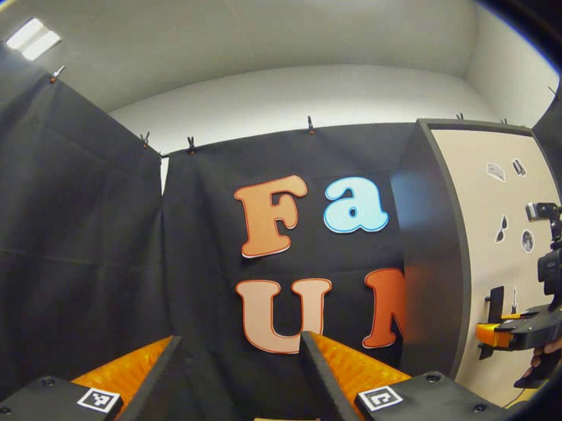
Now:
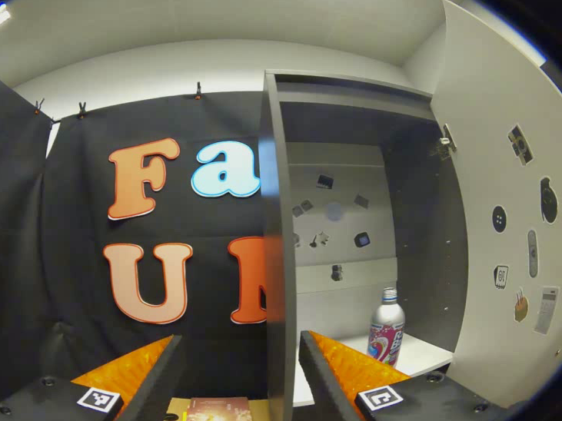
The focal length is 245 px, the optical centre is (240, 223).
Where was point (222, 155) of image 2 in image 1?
[349, 191]
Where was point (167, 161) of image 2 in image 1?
[297, 199]
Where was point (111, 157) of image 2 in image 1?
[237, 194]
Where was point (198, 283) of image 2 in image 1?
[335, 315]
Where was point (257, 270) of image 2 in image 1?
[392, 299]
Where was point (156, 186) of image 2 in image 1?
[289, 224]
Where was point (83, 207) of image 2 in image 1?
[208, 244]
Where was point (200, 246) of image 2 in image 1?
[338, 281]
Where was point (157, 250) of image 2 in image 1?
[296, 286]
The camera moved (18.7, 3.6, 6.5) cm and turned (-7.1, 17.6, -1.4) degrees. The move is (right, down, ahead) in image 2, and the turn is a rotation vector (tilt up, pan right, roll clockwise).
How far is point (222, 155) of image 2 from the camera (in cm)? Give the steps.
Match in image 1: (349, 191)
Lens distortion: too large to triangulate
Depth by eye ≈ 77.4 cm
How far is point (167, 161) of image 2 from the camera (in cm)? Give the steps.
Match in image 1: (297, 199)
Lens distortion: too large to triangulate
Depth by eye ≈ 77.4 cm
